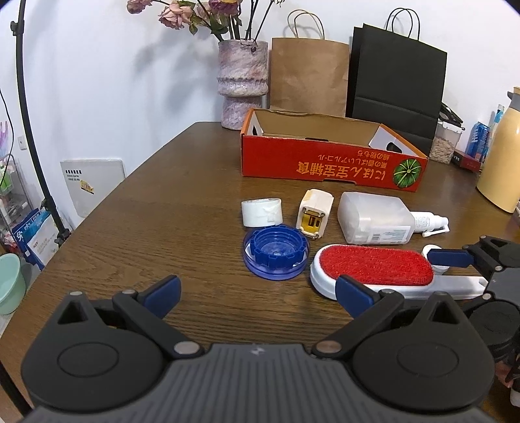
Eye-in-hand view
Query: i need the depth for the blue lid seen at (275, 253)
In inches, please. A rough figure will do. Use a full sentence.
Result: From where the picture was taken, the blue lid seen at (275, 253) is about 9 in away.
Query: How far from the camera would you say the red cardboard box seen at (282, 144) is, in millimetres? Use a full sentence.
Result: The distance from the camera to the red cardboard box seen at (282, 144) is 346 mm.
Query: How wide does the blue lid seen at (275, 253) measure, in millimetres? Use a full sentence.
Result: The blue lid seen at (275, 253) is approximately 62 mm in width.
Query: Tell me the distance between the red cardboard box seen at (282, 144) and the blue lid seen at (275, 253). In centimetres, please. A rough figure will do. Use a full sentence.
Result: The distance from the red cardboard box seen at (282, 144) to the blue lid seen at (275, 253) is 19 cm.
